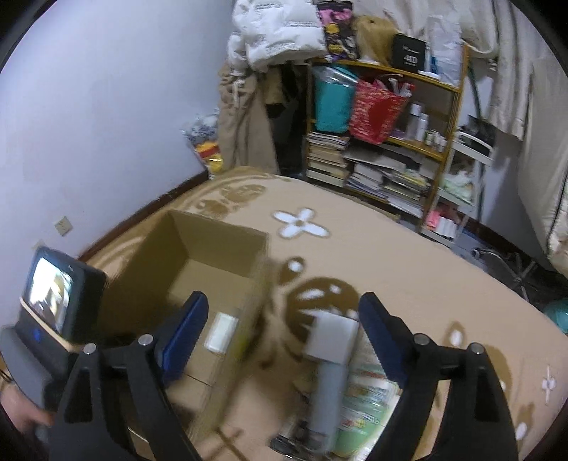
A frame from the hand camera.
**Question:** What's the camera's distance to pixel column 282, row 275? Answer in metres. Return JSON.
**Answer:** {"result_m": 0.329}

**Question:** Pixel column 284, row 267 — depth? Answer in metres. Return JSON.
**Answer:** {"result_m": 0.338}

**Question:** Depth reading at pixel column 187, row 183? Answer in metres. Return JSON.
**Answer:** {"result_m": 1.252}

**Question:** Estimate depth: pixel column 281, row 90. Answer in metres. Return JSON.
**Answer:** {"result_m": 0.937}

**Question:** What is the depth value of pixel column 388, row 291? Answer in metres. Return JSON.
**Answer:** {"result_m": 0.304}

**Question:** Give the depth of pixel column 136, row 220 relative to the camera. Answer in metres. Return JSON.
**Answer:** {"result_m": 1.061}

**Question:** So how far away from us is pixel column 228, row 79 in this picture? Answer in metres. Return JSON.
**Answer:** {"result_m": 0.852}

